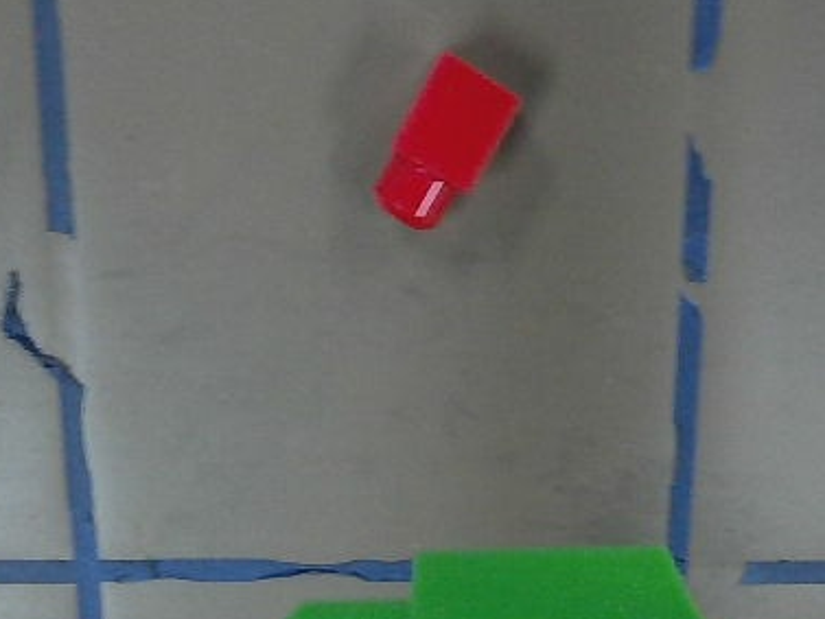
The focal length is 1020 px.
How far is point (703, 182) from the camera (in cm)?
38.3
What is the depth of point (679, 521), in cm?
41.4
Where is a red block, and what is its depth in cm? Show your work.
Pixel: (462, 114)
Edge pixels: (403, 222), (483, 74)
Span in pixels = sqrt((483 - 403)^2 + (222 - 74)^2) = 168 px
True span ≈ 5.8 cm
Distance from the camera = focal length * true span / span in pixels = 1020 * 5.8 / 168 = 35.2 cm
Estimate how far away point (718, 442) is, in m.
0.407
